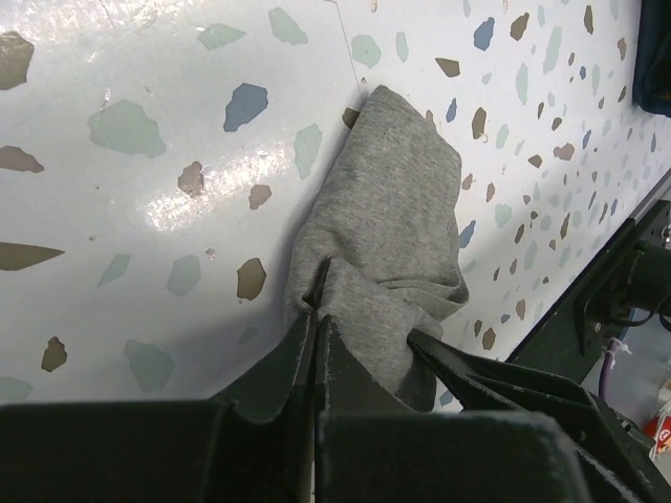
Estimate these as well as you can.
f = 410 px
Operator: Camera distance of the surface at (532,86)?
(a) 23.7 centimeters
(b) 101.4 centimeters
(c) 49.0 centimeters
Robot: (a)
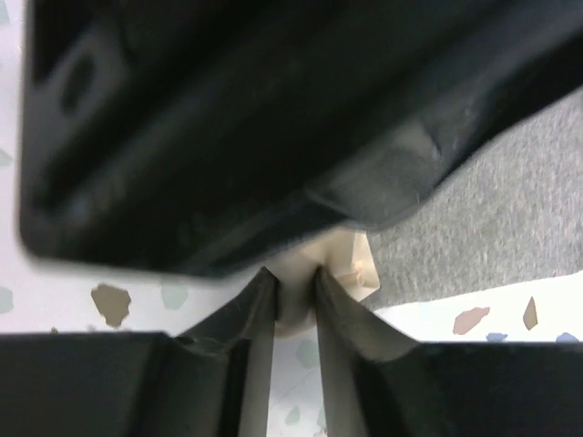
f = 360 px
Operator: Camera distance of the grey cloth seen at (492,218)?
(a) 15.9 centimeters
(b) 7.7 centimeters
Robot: (a)
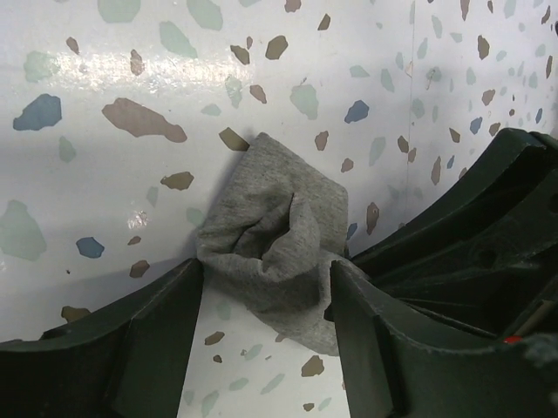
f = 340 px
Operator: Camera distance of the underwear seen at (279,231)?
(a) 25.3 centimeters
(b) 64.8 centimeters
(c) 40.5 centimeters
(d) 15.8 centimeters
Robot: (d)
